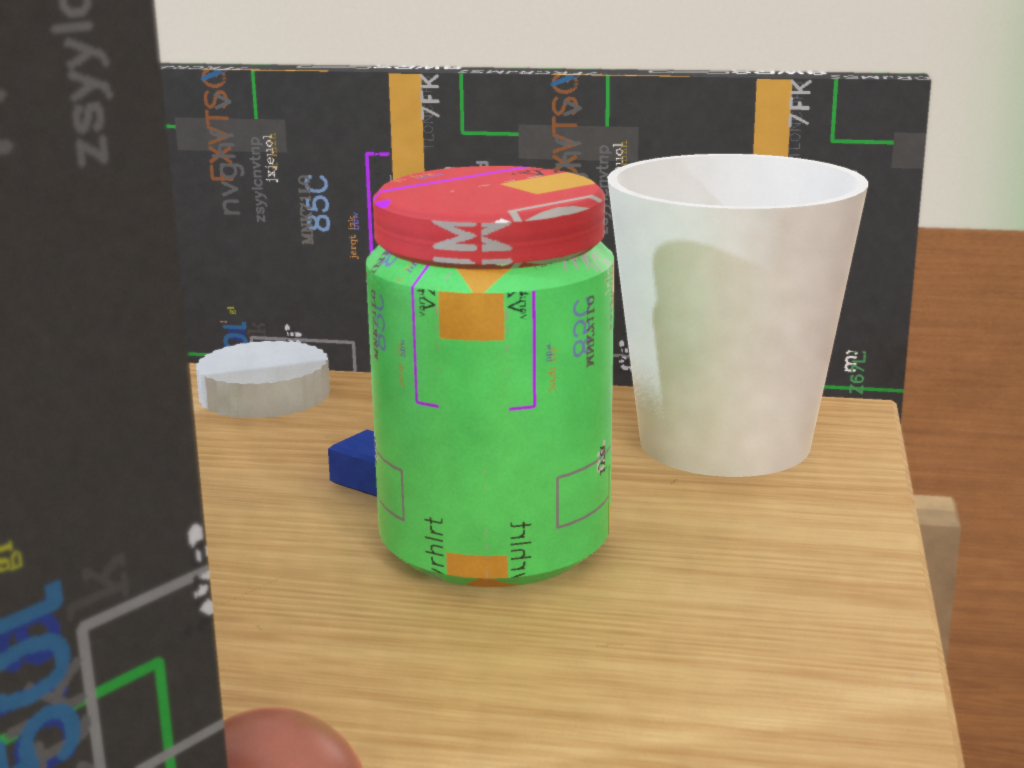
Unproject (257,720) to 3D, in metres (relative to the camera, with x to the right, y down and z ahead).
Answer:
(-0.049, 0.065, 0.274)

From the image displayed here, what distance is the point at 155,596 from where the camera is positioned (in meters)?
0.22

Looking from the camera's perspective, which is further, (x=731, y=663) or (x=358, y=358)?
(x=358, y=358)

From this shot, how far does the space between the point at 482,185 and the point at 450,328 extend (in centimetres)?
4.8

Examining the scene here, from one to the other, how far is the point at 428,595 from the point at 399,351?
7.1cm

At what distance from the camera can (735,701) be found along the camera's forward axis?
349mm

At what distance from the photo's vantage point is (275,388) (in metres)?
0.53

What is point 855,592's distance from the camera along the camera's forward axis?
40.0 cm

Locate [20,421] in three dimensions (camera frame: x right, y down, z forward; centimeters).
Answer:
(-6.9, 0.5, 19.9)

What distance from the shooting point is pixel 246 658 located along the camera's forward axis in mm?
371

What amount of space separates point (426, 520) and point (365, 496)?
71 millimetres

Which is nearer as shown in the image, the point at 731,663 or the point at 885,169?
the point at 731,663

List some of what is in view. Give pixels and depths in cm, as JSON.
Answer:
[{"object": "cup", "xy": [732, 302], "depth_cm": 44.6}]

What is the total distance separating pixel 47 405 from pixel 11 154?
0.04 m

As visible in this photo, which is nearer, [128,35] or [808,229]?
[128,35]

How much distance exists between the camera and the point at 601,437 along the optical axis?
40.4cm

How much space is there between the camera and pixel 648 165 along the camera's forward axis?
499mm

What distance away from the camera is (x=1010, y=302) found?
12.360 ft
